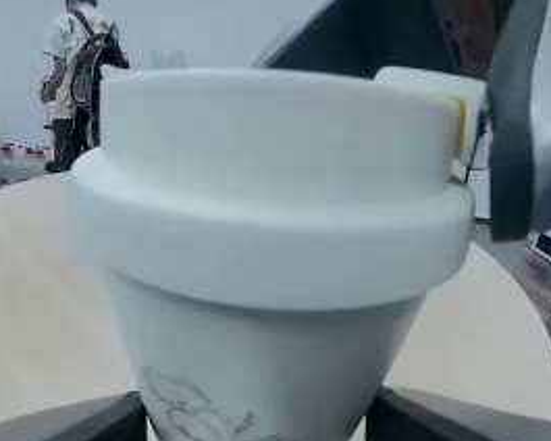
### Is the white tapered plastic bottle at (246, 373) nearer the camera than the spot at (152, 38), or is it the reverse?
The white tapered plastic bottle at (246, 373).

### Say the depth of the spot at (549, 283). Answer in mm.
~2292 millimeters.

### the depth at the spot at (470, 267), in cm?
~43.3 centimeters.

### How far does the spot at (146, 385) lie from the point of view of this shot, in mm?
~60 millimeters.

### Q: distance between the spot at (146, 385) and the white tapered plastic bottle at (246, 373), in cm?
~2.9 centimeters.

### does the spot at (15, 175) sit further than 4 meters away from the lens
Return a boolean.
False

